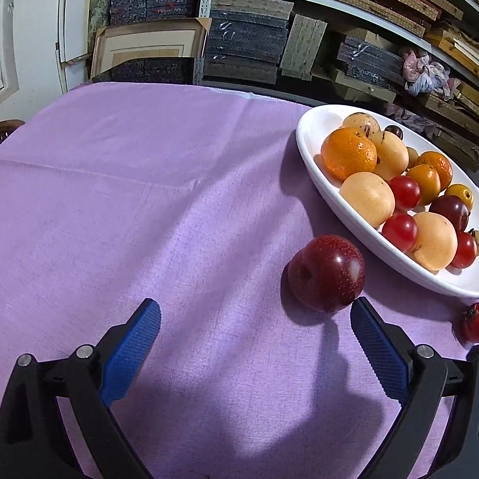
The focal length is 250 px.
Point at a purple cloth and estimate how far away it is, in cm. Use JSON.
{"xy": [135, 199], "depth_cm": 16.3}
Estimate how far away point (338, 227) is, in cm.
17.3
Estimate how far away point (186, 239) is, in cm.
13.9
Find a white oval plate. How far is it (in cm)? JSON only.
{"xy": [335, 199], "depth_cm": 14.4}
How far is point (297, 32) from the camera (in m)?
0.915
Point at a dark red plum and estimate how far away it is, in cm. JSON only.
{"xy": [326, 273], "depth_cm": 11.1}
